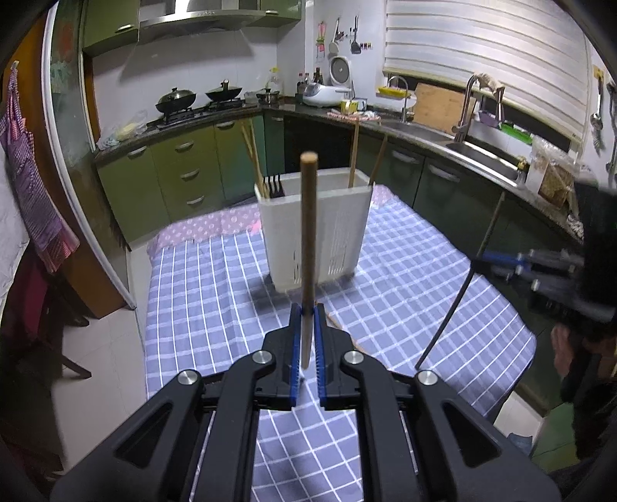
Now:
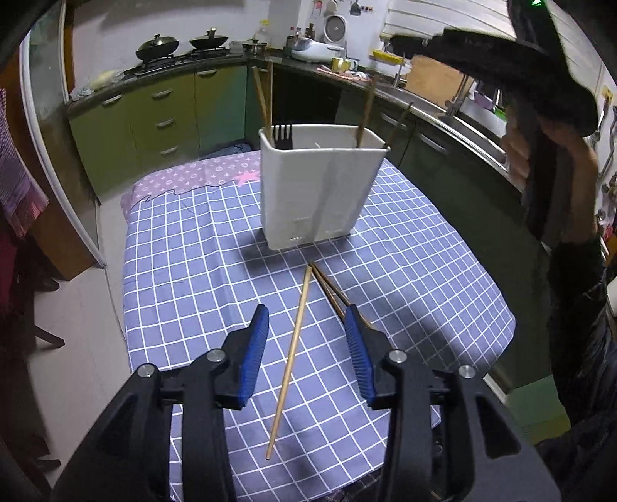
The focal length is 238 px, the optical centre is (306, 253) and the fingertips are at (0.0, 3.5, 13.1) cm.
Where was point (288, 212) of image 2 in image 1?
[288, 256]
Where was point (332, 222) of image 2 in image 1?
[333, 263]
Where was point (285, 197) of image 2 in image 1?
[283, 243]
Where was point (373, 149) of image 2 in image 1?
[356, 193]
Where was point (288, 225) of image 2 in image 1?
[290, 268]
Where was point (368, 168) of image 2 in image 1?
[358, 209]
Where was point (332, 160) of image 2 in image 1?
[323, 205]
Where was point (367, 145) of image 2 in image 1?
[357, 188]
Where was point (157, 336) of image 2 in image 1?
[173, 366]
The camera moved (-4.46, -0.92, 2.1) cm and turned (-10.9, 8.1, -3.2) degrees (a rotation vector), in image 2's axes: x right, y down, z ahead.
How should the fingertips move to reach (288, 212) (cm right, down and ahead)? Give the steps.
In image 1: (288, 256)
Lens distortion: small
Corrected for the turn = (288, 256) rotated by (10.9, -8.1, 3.2) degrees = (254, 208)
Parallax in x = 254 - 288 = -34 px
Pixels from centre = 254 - 306 = -52 px
Depth = (focal length * move right - pixels from centre * move ahead) / parallax = (238 * (-4.46) - (-52) * 2.1) / (-34) = (-1061.48 - (-109.2)) / (-34) = -952.28 / (-34) = 28.0 cm
Right of the camera = (x - centre x) * depth / focal length = (288 - 306) * 28.0 / 238 = -2.1 cm
Down from the camera = (y - centre y) * depth / focal length = (212 - 253) * 28.0 / 238 = -4.8 cm
From the fingertips = (right, down, depth) - fingertips = (-2.1, -4.8, 28.0) - (0.0, 3.5, 13.1) = (-2.1, -8.3, 14.9) cm
If I closed now, would that point be between the fingertips? no
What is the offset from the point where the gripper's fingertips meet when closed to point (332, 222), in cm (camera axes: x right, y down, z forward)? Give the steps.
In image 1: (333, 263)
Lens distortion: small
Corrected for the turn = (333, 263) rotated by (10.9, -8.1, 3.2) degrees = (300, 218)
Parallax in x = 300 - 332 = -32 px
Pixels from centre = 300 - 306 = -6 px
Depth = (focal length * move right - pixels from centre * move ahead) / parallax = (238 * (-4.46) - (-6) * 2.1) / (-32) = (-1061.48 - (-12.6)) / (-32) = -1048.88 / (-32) = 32.8 cm
Right of the camera = (x - centre x) * depth / focal length = (332 - 306) * 32.8 / 238 = 3.6 cm
Down from the camera = (y - centre y) * depth / focal length = (222 - 253) * 32.8 / 238 = -4.3 cm
From the fingertips = (right, down, depth) - fingertips = (3.6, -4.3, 32.8) - (0.0, 3.5, 13.1) = (3.6, -7.8, 19.7) cm
If I closed now, would that point be between the fingertips? no
